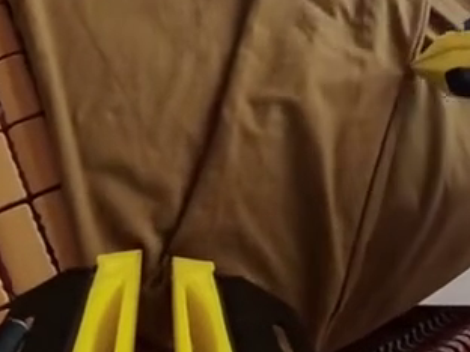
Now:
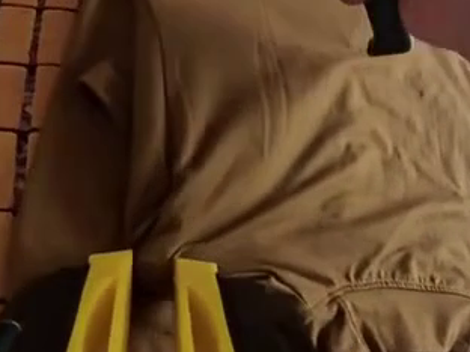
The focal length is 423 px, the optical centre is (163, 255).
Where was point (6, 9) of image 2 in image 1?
out of view
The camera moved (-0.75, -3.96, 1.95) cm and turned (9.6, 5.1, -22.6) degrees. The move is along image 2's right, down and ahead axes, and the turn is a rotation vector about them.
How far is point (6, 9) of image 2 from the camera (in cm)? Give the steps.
Same point in image 1: out of view, so can't triangulate
Depth by eye: about 20.1 cm
